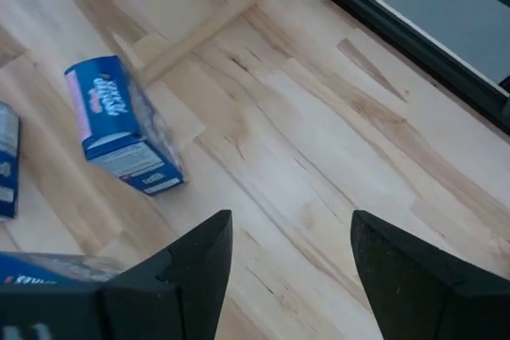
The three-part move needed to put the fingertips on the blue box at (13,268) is 15.7 cm left, 5.9 cm down and 4.8 cm forward.
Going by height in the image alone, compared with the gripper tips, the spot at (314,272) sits lower.
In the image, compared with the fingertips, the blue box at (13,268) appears lower.
